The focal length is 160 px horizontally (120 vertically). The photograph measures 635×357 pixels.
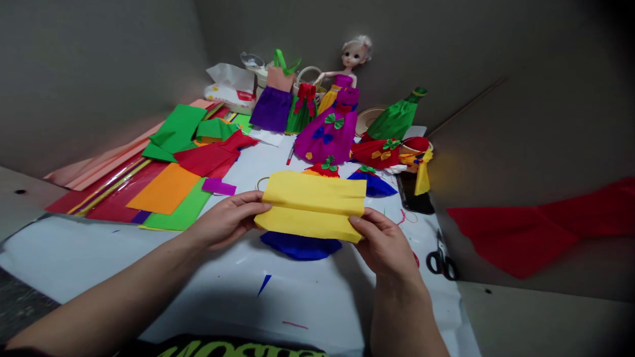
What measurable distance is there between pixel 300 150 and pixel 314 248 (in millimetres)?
322

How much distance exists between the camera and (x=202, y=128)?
14.66 inches

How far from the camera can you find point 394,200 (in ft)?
1.500

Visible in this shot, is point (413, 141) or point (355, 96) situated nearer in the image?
point (355, 96)

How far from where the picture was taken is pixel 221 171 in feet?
1.143

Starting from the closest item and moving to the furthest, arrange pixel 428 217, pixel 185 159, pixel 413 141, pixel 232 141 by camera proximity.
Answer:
1. pixel 185 159
2. pixel 232 141
3. pixel 428 217
4. pixel 413 141

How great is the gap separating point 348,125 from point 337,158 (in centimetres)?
11.2

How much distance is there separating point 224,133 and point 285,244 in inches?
15.71

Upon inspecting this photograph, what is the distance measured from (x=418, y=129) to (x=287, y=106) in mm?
443

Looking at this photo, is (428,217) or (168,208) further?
(428,217)

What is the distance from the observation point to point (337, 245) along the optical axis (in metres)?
0.299

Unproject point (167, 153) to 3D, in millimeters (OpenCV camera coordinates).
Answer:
(-329, -73, 306)

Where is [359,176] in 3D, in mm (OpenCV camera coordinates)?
(111, -8, 449)

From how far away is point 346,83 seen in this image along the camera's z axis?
0.423 metres

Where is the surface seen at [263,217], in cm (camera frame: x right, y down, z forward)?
(-7.1, 6.8, 19.9)

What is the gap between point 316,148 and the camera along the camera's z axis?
0.409 metres

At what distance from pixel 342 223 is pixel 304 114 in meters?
0.426

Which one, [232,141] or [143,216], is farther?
[232,141]

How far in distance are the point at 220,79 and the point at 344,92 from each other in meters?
0.410

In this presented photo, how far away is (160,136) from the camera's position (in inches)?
11.91

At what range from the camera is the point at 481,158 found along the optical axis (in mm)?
601

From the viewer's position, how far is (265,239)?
26.9cm

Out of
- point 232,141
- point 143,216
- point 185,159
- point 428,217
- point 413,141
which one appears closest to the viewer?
point 143,216
